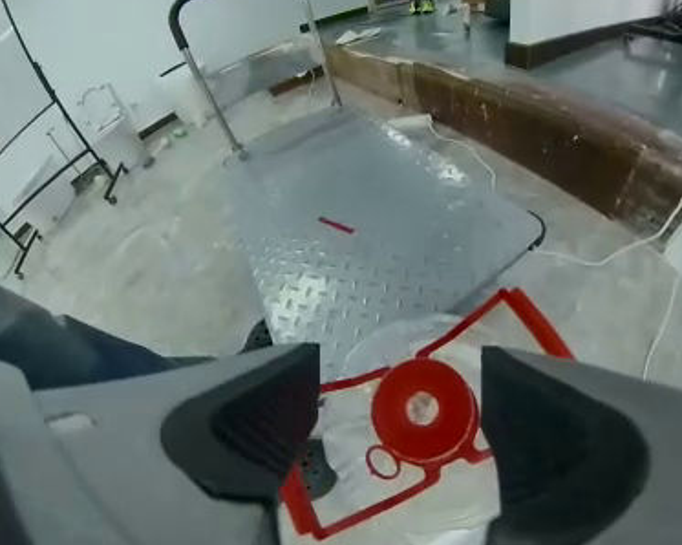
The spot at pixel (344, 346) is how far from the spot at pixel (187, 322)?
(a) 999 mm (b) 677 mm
(b) 677 mm
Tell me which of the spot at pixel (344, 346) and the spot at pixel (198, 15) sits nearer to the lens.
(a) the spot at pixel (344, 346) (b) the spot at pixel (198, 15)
(a) the spot at pixel (344, 346)
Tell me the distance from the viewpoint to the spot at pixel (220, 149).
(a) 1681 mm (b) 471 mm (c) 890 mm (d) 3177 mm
(a) 1681 mm
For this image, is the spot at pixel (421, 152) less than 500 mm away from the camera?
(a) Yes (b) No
(b) No
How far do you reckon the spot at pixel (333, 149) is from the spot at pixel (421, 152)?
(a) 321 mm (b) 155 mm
(a) 321 mm
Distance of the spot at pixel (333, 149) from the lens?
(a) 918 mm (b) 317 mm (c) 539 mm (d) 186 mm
(a) 918 mm
